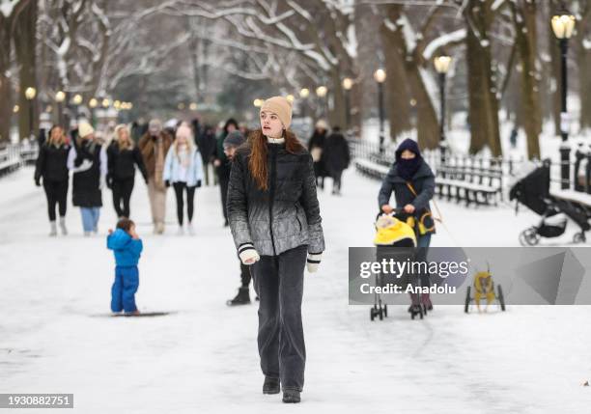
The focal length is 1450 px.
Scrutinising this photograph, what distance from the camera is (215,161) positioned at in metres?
25.0

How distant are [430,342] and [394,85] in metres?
44.1

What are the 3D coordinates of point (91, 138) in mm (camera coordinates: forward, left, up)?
(20969, 2945, 989)

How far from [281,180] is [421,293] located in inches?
186

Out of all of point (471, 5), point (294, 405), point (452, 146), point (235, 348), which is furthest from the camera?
point (452, 146)

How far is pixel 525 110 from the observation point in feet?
120

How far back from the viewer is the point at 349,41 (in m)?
54.7

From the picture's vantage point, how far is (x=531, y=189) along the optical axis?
62.1 feet

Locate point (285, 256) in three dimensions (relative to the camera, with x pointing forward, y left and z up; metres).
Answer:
(8.02, 0.06, -0.27)

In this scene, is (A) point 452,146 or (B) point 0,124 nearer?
(A) point 452,146

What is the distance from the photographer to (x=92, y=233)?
69.7ft

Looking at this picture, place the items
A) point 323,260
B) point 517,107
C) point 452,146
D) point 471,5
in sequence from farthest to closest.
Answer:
1. point 517,107
2. point 452,146
3. point 471,5
4. point 323,260

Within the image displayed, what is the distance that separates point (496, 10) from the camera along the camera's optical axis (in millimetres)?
37500

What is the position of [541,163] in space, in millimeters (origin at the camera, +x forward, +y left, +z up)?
(22438, -3792, 671)

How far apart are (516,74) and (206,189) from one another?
44.5 meters

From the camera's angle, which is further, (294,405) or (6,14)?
(6,14)

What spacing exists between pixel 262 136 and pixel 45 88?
200ft

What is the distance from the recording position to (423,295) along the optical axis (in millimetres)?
12578

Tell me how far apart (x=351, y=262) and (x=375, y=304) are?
28.5 inches

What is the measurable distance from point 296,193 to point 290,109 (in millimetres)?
490

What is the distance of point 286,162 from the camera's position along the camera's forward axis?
8008mm

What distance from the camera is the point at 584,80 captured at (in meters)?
58.2

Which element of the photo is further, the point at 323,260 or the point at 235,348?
the point at 323,260
